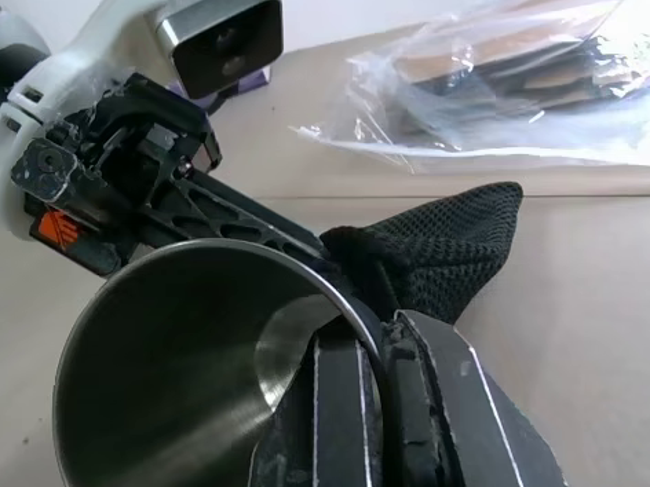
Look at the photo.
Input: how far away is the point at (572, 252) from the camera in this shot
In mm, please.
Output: Roughly 240 millimetres.
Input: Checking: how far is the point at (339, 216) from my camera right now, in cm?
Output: Looks like 34.4 centimetres.
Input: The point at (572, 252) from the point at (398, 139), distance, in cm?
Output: Best guess: 16.0 centimetres.
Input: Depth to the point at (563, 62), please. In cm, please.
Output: Around 36.6 centimetres.
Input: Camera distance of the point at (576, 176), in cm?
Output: Its depth is about 28.7 centimetres.
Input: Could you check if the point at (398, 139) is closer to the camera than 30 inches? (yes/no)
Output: Yes
